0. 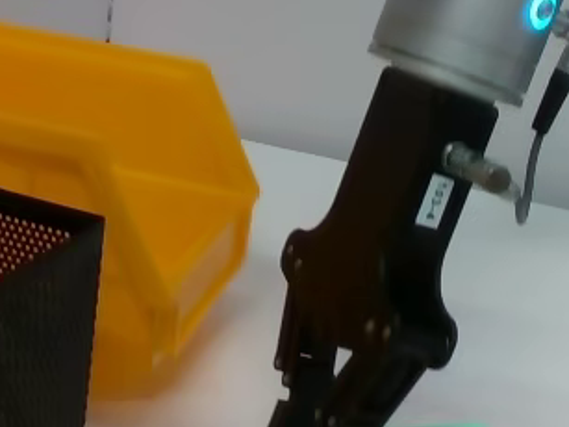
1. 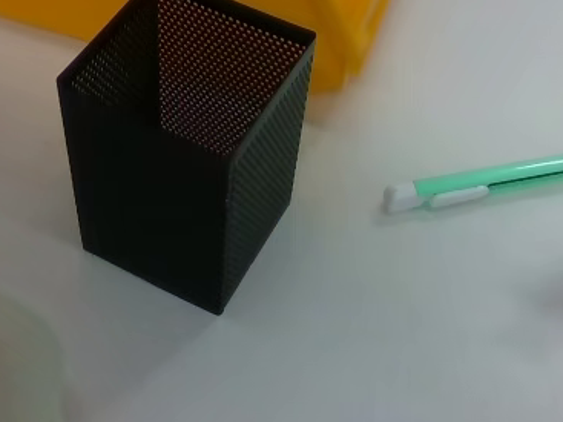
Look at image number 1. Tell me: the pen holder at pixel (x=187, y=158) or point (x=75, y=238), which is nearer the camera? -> The pen holder at pixel (x=187, y=158)
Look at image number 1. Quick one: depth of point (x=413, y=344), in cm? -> About 40.2 centimetres
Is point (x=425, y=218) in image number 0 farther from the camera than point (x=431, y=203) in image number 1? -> No
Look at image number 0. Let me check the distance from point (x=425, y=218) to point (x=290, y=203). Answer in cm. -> About 37.5 centimetres
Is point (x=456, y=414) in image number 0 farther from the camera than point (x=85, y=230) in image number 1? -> Yes
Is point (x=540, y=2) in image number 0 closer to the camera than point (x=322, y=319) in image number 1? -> Yes
